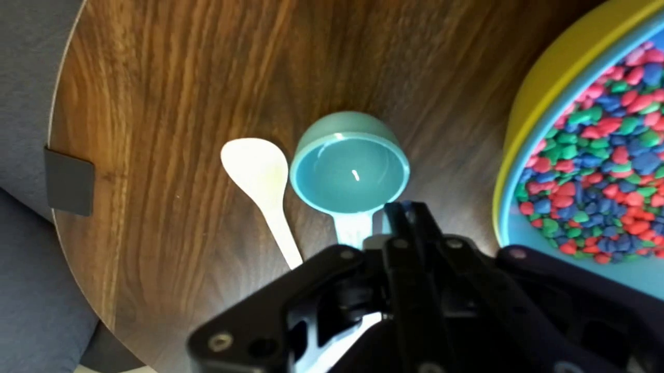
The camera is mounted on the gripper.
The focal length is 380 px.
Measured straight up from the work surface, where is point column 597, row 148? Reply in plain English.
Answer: Its height is 4.8 cm.
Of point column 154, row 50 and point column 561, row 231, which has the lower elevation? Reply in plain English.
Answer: It's point column 154, row 50.
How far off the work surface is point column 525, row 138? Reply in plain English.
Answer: It's 6.8 cm up.
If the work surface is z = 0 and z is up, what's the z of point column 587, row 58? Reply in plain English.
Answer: Its height is 6.5 cm.
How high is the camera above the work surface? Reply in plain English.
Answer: It's 18.8 cm up.
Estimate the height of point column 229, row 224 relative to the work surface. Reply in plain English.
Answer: It's 0.0 cm up.
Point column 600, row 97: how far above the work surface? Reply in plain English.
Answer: Its height is 4.8 cm.
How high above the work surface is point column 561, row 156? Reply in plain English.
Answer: It's 4.7 cm up.
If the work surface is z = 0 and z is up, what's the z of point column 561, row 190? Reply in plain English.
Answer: Its height is 4.3 cm.
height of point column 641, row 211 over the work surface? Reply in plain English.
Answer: Its height is 4.6 cm.
